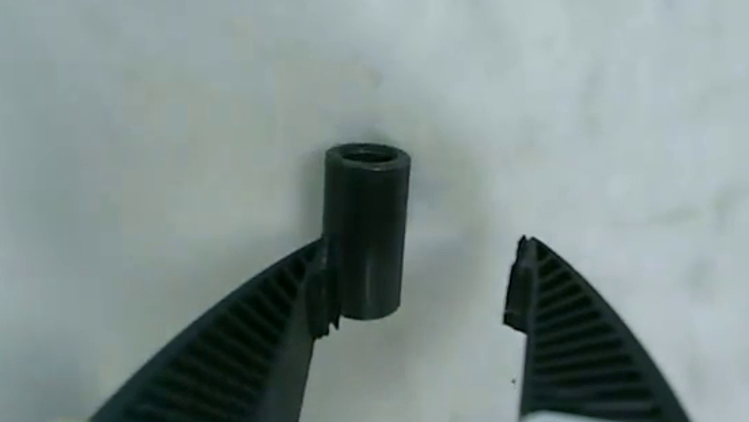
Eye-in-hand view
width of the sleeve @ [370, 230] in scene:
2 cm
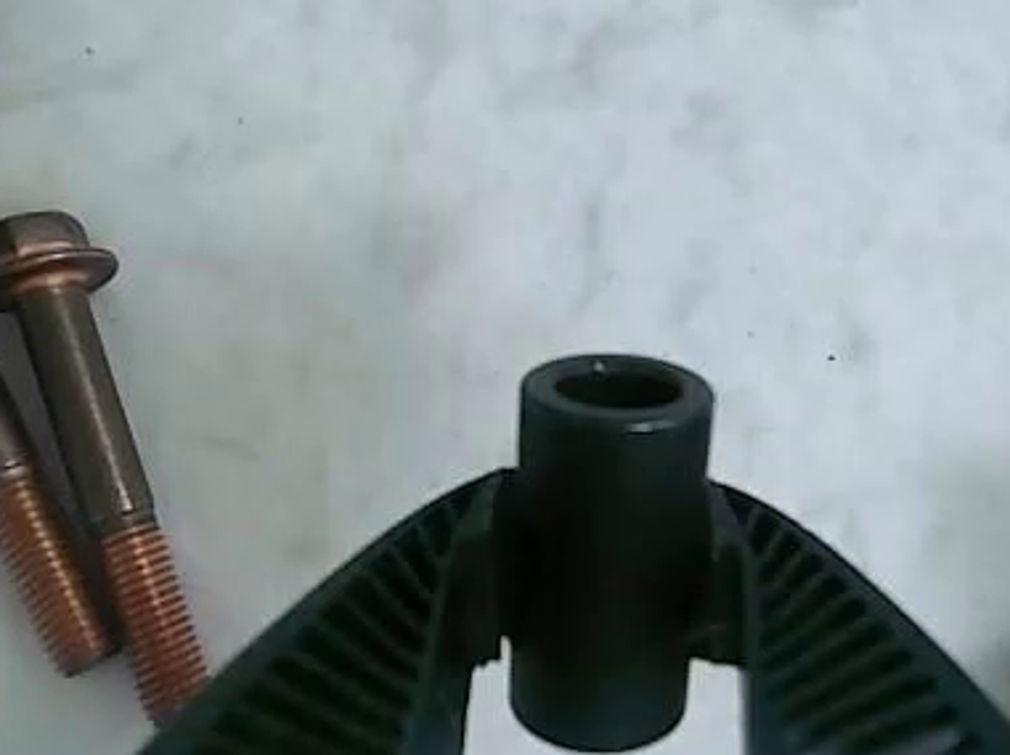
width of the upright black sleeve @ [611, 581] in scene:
2 cm
